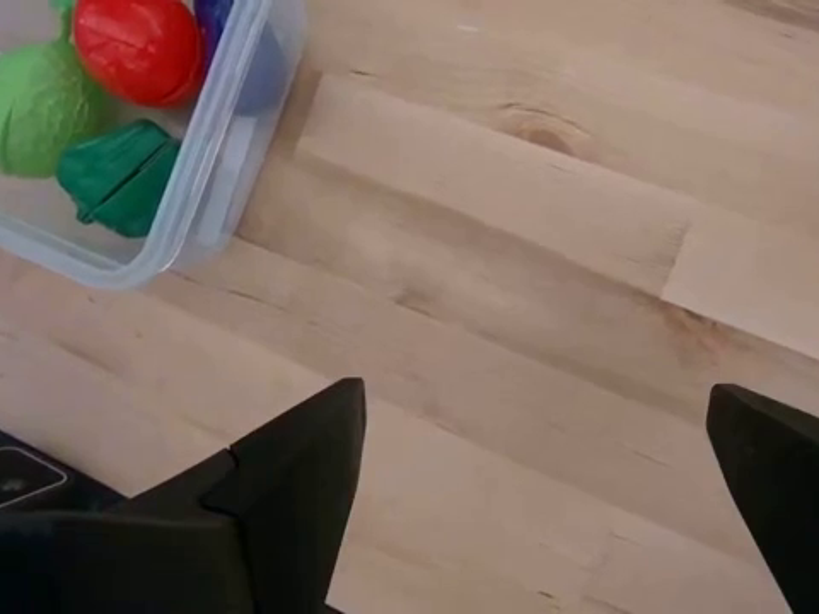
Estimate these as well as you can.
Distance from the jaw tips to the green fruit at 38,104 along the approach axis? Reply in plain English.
Around 176 mm to go.

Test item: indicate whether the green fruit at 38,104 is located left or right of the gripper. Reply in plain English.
My answer: left.

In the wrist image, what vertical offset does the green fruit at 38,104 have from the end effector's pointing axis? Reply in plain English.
56 mm up.

